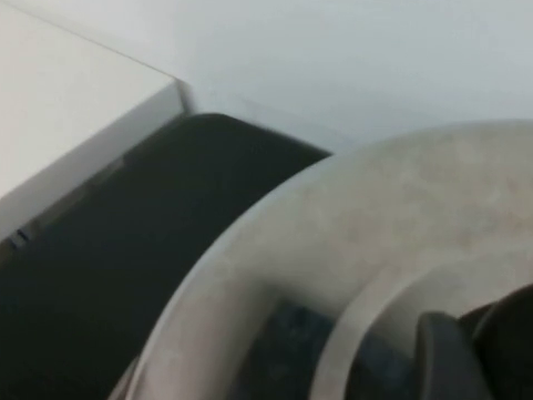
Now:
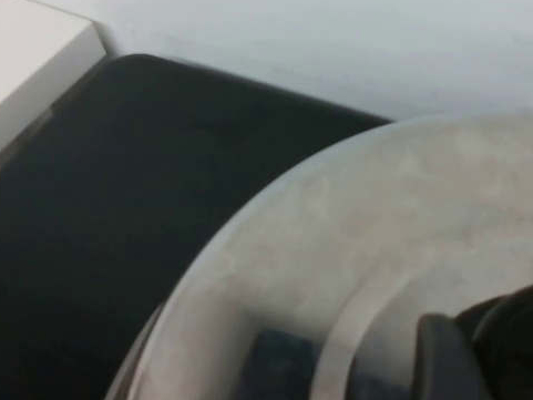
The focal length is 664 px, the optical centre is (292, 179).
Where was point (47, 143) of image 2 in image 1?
[114, 190]
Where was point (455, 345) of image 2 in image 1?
on the gripper
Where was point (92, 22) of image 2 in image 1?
[176, 80]
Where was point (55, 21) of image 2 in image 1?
[140, 74]
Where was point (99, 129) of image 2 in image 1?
[167, 182]
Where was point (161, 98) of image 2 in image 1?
[232, 158]
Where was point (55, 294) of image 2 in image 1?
[100, 344]
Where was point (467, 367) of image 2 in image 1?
on the gripper
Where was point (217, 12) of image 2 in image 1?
[299, 81]
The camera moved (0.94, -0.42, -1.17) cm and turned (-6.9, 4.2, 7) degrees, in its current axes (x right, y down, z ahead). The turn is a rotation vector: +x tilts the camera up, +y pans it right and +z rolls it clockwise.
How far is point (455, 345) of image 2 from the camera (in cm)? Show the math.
In image 1: it moves with the camera, so can't triangulate
Depth by eye ≈ 10.1 cm
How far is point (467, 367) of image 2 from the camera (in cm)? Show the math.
In image 1: it moves with the camera, so can't triangulate
Depth by eye ≈ 9.4 cm
